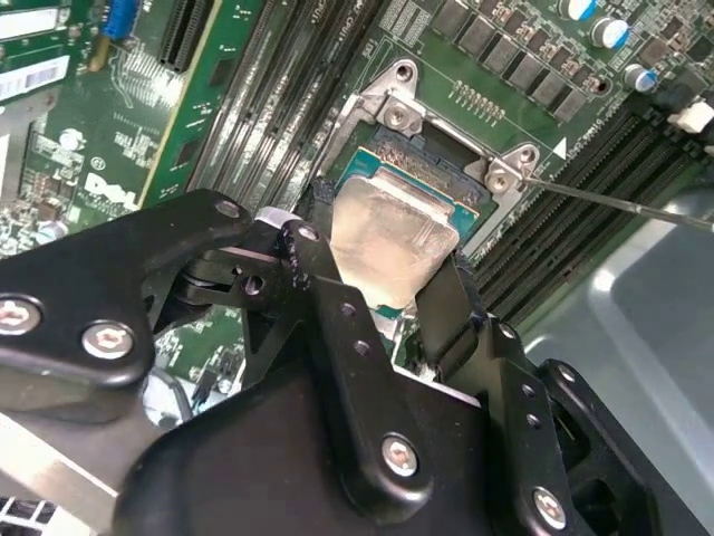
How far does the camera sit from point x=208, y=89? 13.5 centimeters
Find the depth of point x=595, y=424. 9.8 centimeters
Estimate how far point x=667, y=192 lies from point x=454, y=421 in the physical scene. 15.0 centimeters
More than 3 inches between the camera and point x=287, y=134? yes
